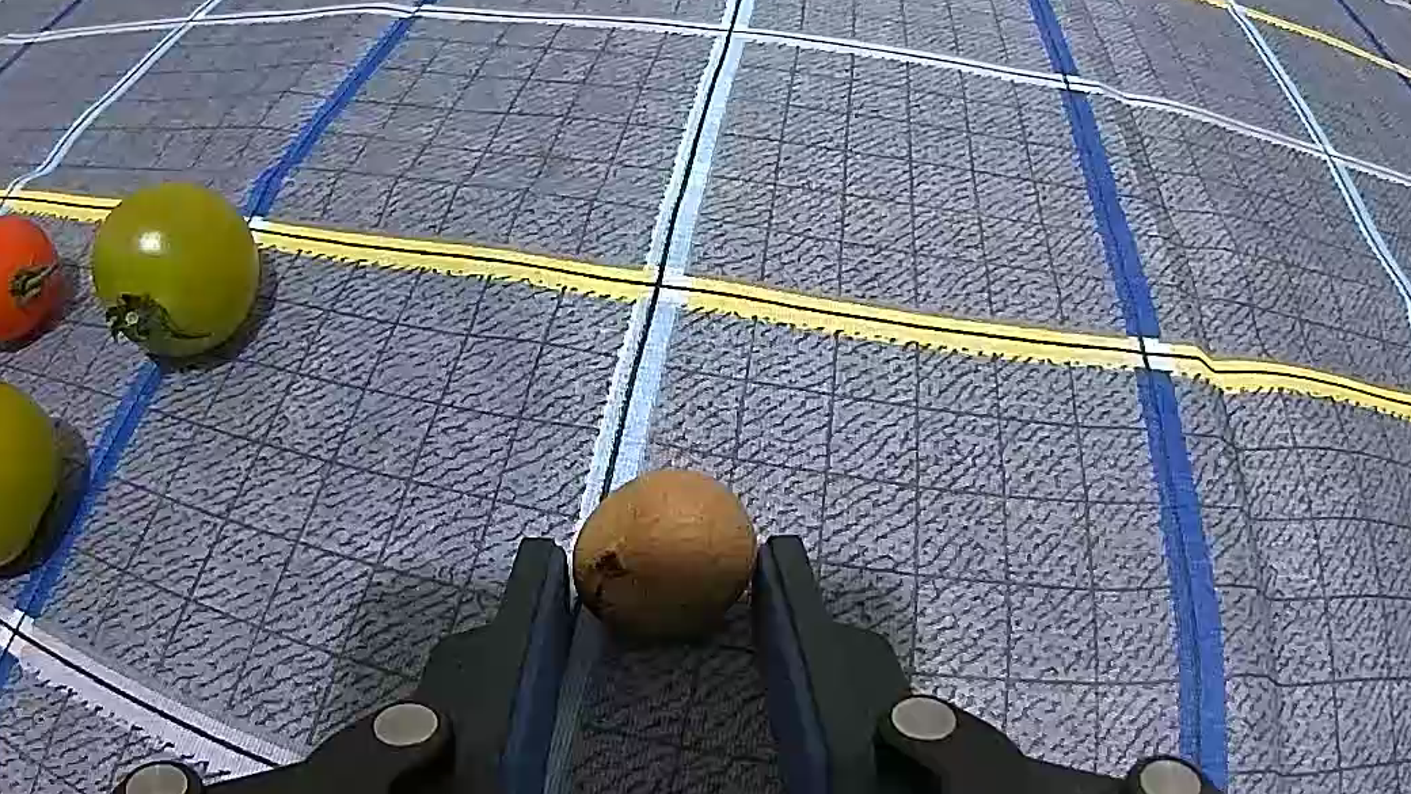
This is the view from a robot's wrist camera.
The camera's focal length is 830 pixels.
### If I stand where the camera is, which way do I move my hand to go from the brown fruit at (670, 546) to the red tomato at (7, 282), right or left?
Left

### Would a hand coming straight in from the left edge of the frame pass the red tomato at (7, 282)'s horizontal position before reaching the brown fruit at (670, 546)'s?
Yes

